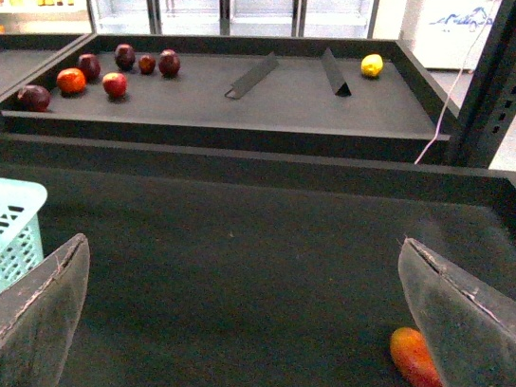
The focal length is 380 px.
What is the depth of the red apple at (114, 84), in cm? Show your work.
Actual size ≈ 8.1 cm
Endpoints: (114, 72), (114, 98)
Size in pixels = 98 - 72 = 26 px
Depth = focal length * actual size / size in pixels = 380 * 8.1 / 26 = 118.4 cm
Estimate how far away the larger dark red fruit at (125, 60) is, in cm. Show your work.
Actual size ≈ 9.4 cm
Endpoints: (125, 44), (125, 70)
Size in pixels = 70 - 44 = 26 px
Depth = focal length * actual size / size in pixels = 380 * 9.4 / 26 = 137.4 cm
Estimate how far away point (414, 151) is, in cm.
81.2
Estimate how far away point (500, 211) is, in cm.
70.3
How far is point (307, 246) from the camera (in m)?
0.657
